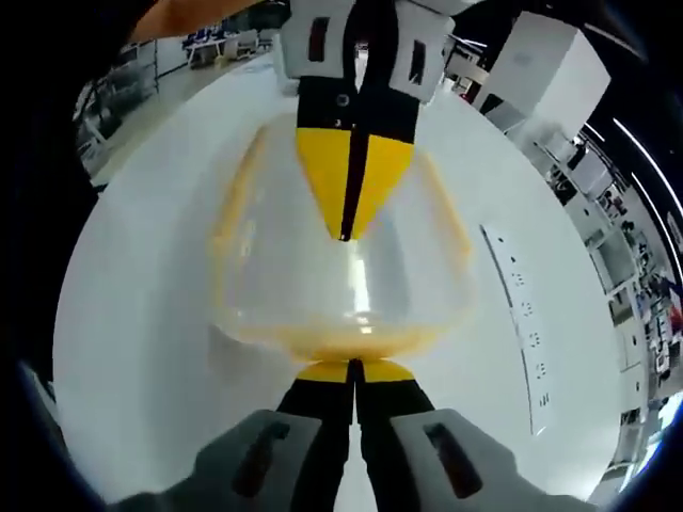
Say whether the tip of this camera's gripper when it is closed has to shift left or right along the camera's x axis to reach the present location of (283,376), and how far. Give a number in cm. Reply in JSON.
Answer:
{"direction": "left", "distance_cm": 6.1}

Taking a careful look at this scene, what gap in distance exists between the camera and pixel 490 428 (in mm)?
140

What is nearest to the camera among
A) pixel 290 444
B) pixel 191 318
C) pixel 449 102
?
pixel 290 444

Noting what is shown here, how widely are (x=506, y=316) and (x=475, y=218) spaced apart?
147mm

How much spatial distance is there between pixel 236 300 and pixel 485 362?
23.0 cm

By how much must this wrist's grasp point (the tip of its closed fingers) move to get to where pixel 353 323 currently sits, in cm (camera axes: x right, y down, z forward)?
(-1.2, -0.6, 4.4)

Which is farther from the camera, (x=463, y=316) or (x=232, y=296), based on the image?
(x=463, y=316)

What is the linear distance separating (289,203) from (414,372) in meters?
0.196

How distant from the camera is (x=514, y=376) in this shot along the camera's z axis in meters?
0.174

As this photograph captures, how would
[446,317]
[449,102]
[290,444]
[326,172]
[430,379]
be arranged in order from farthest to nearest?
[449,102], [446,317], [430,379], [326,172], [290,444]

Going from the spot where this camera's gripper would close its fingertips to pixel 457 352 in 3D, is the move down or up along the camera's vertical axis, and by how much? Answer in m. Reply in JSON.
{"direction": "down", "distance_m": 0.028}

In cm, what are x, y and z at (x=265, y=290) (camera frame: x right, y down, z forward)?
(-7.0, 2.4, 16.7)

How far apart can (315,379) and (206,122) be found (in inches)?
16.90

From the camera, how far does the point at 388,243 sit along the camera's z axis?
8.72 inches

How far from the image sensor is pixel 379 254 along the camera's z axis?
21.2cm

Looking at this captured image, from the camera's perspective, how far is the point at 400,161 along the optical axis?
8.5cm

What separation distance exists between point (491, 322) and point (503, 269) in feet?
0.279

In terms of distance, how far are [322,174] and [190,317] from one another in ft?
0.493

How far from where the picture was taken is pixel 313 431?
0.050 m

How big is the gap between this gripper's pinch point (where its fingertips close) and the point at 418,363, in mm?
63

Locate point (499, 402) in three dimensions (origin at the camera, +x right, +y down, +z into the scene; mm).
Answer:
(145, 142, 156)

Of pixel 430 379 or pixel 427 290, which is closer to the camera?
pixel 430 379

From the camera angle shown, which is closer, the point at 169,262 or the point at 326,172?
the point at 326,172

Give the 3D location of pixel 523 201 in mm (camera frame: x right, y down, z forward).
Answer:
(383, -134, 393)

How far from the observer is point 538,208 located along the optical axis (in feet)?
1.345

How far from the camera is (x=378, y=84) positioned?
6.9 cm

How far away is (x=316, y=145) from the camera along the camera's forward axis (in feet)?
0.249
